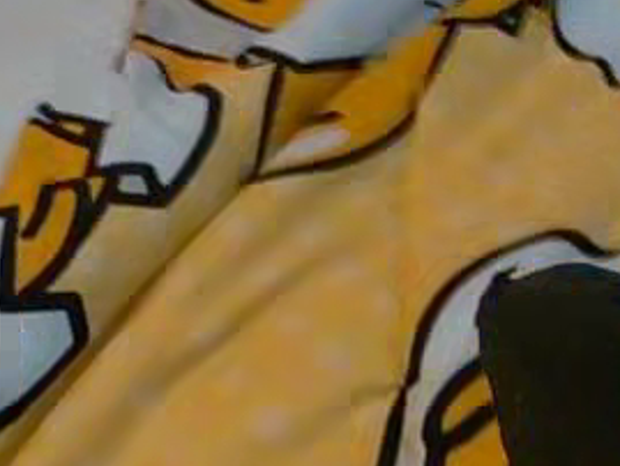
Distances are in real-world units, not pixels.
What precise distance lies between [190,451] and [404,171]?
0.458ft

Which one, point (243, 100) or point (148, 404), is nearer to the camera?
point (148, 404)

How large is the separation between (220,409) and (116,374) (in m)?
0.035

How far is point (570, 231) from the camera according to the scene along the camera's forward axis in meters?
0.325

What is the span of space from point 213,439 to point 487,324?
0.178m

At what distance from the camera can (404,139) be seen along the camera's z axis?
0.371 m

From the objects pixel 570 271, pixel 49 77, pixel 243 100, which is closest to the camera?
pixel 570 271

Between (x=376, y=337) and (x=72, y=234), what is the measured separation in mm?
102

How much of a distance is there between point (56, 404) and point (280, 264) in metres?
0.089

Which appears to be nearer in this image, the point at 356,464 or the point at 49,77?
the point at 356,464

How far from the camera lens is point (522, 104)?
1.268 ft

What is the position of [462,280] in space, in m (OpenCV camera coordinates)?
(0.047, 0.015, 0.308)

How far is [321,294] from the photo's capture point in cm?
31.5

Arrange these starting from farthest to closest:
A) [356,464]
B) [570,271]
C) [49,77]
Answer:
[49,77] > [356,464] > [570,271]

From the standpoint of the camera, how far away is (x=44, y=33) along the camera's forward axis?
50.6 cm

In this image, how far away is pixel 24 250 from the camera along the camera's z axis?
0.967 ft

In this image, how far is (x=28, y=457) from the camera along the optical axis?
0.891 feet

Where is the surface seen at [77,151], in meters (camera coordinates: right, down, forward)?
(-0.085, -0.029, 0.334)

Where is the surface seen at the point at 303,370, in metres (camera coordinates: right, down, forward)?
(-0.003, 0.042, 0.291)

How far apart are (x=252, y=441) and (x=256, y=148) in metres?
0.121

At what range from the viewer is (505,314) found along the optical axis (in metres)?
0.105

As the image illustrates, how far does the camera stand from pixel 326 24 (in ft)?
1.318
